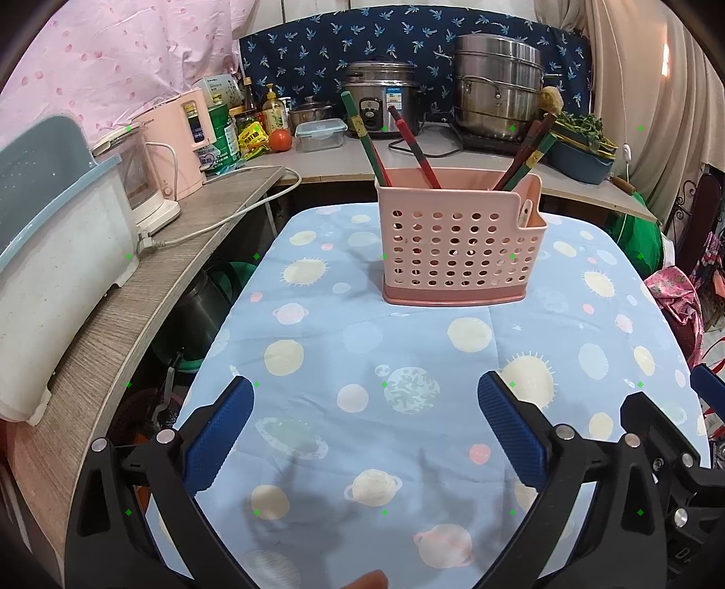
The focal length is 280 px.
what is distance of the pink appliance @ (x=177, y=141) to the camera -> 445 mm
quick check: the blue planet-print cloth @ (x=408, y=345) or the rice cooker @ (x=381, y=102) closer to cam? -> The blue planet-print cloth
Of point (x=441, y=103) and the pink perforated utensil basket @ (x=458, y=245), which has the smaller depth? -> The pink perforated utensil basket @ (x=458, y=245)
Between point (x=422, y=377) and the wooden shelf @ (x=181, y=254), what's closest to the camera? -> Point (x=422, y=377)
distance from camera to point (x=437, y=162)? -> 594 mm
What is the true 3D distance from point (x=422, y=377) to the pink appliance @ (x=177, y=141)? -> 657 mm
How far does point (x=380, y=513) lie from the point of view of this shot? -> 169 mm
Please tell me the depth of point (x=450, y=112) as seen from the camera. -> 928 mm
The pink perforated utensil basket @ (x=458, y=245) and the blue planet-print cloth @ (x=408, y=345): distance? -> 115 mm
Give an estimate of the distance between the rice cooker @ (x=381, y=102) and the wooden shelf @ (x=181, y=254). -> 676 mm
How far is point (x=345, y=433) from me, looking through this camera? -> 224 mm
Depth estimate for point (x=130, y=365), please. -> 212 mm
